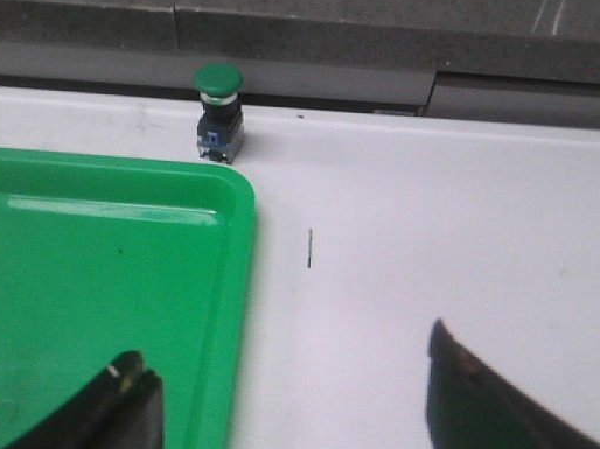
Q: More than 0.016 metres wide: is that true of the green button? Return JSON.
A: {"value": true}
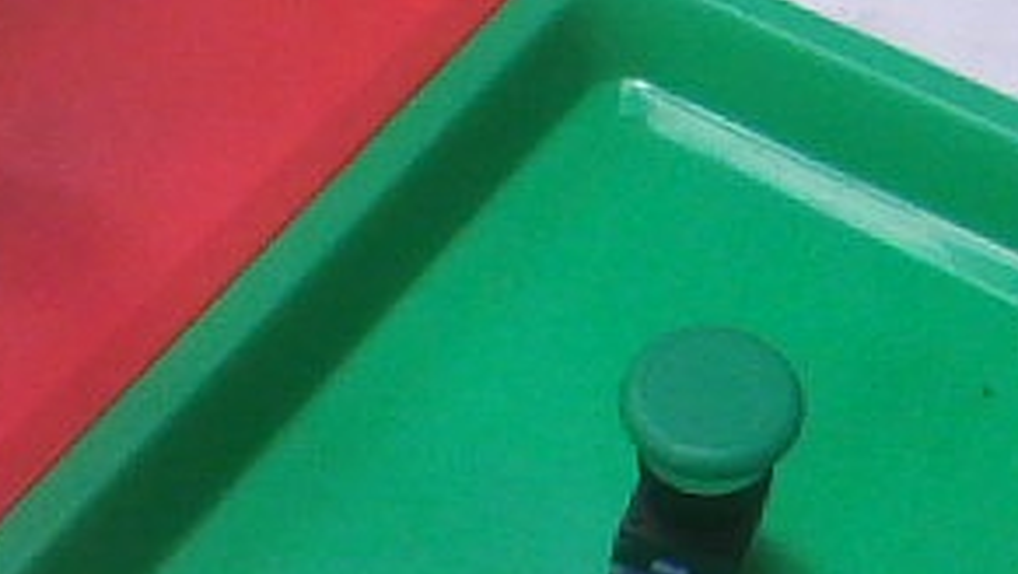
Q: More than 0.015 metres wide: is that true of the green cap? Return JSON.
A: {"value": true}
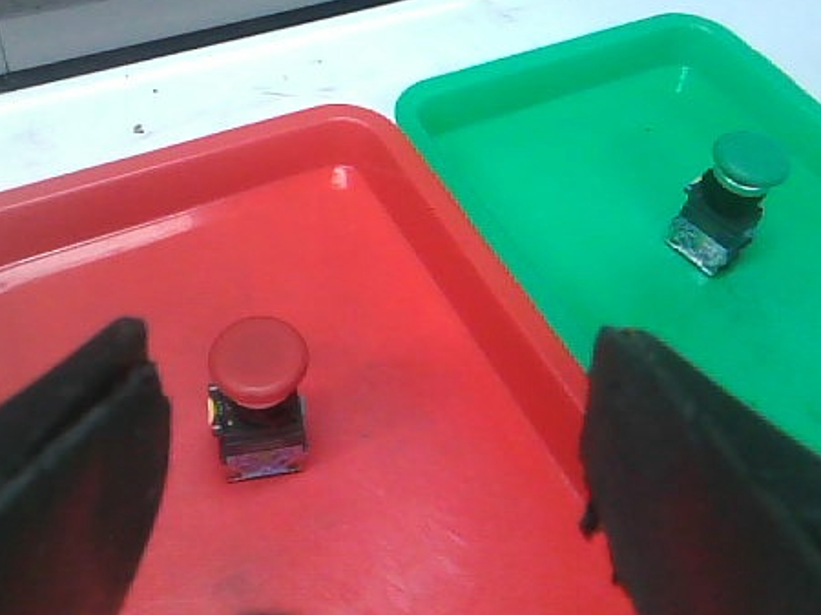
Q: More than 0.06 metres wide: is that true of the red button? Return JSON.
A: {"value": false}
